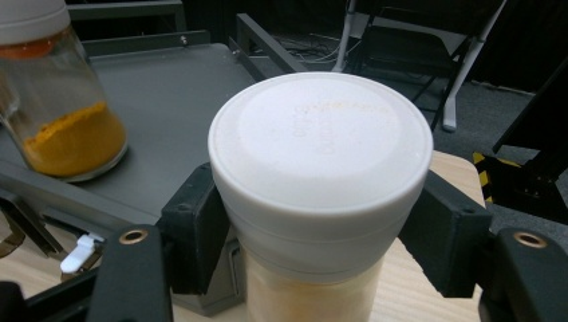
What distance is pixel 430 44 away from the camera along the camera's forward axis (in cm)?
153.6

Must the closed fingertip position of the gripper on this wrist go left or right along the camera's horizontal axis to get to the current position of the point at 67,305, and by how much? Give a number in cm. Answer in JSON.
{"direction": "left", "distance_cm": 5.4}

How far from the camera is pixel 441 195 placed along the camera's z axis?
0.076m

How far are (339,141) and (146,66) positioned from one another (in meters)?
0.329

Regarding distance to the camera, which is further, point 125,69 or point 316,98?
point 125,69

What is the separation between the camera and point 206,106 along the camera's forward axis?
287 mm

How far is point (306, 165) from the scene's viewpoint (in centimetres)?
6.4

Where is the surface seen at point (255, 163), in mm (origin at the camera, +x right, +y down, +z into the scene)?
(-6, 0, 65)

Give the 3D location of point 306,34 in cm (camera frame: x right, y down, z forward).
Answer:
(19.3, -106.4, 241.7)

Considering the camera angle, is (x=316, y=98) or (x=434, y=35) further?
(x=434, y=35)

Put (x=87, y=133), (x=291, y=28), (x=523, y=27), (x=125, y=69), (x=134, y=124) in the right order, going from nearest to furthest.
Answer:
(x=87, y=133), (x=134, y=124), (x=125, y=69), (x=523, y=27), (x=291, y=28)

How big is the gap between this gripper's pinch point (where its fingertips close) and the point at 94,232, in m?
0.133

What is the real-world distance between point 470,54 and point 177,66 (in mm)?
1947

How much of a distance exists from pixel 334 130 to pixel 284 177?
0.019 metres

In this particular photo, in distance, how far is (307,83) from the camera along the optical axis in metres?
0.086

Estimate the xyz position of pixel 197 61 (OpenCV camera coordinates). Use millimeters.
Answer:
(-104, -123, 354)

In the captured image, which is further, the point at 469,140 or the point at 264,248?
the point at 469,140

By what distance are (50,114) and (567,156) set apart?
64.53 inches

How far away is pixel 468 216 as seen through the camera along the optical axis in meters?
0.068

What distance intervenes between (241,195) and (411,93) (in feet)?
6.739

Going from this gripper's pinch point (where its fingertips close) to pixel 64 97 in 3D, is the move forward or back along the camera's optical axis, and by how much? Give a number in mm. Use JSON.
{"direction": "forward", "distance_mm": 48}

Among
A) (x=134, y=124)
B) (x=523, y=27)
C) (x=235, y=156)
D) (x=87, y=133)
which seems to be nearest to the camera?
(x=235, y=156)

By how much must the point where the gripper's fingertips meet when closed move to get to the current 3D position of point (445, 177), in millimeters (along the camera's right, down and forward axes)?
(219, 14, 294)

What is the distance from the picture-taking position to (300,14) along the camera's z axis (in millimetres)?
2316

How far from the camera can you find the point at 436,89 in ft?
6.640

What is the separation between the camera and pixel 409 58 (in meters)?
1.362

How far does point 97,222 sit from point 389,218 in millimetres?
165
